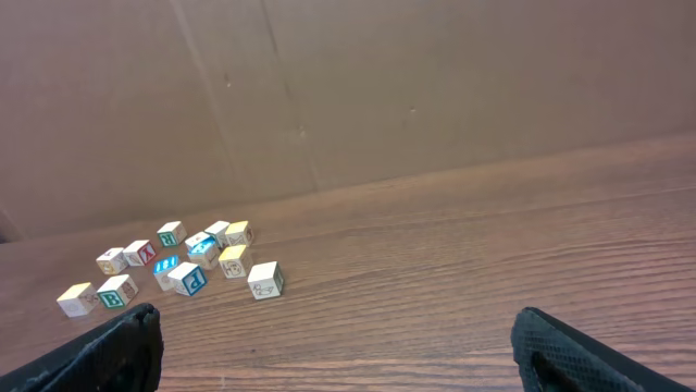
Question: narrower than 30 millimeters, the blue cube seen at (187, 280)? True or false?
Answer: False.

